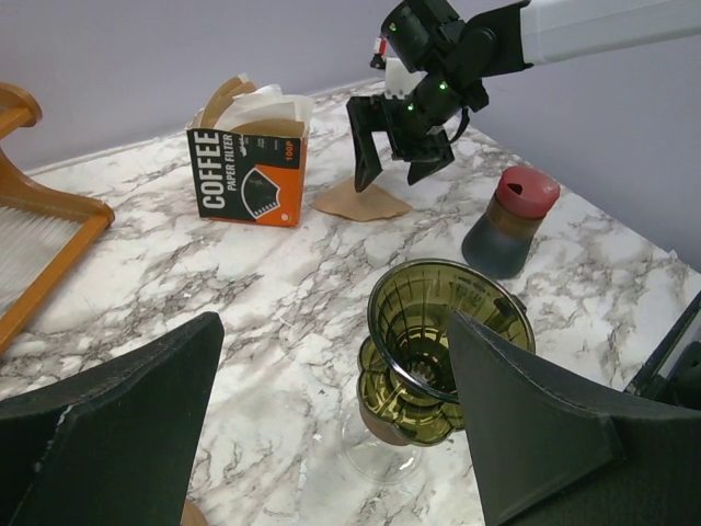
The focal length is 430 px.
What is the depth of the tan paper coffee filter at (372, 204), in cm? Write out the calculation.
True size ≈ 12.5 cm
Edges: (325, 191), (404, 213)
Apparent size = √((404 - 325)² + (213 - 191)²) = 82 px
Distance = focal length · true size / apparent size = 430 · 12.5 / 82 = 65.5 cm
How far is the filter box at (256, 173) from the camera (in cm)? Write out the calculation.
True size ≈ 13.7 cm
Edges: (193, 173), (303, 173)
Apparent size = 303 - 193 = 110 px
Distance = focal length · true size / apparent size = 430 · 13.7 / 110 = 53.6 cm
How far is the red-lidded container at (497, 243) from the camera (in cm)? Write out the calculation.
True size ≈ 6.5 cm
Edges: (486, 210), (533, 233)
Apparent size = √((533 - 486)² + (233 - 210)²) = 52 px
Distance = focal length · true size / apparent size = 430 · 6.5 / 52 = 53.8 cm
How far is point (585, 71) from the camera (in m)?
0.699
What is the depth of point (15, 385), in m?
0.404
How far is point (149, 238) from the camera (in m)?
0.547
